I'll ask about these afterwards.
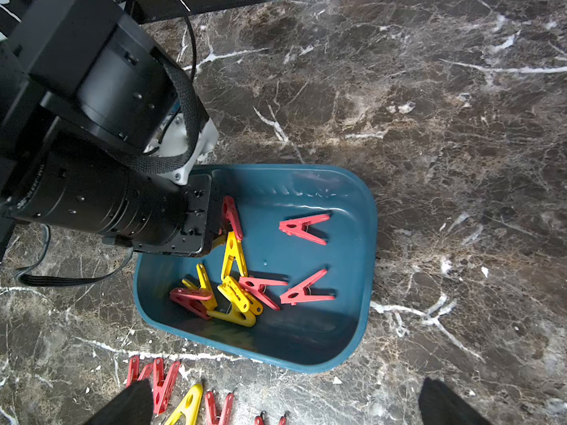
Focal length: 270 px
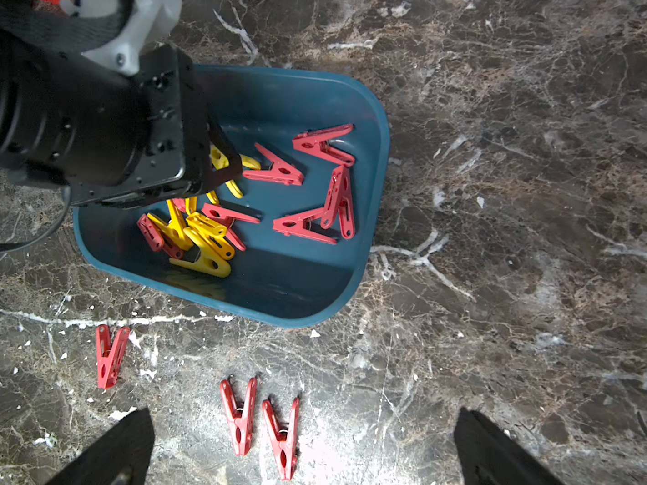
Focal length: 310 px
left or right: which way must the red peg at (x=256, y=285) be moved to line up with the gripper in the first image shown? Right.
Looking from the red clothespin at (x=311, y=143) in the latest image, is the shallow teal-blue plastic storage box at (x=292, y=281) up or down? Down.
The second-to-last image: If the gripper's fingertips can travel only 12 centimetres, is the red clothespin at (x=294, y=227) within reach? No.
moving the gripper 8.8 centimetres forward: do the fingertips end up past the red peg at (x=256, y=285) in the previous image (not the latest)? No.
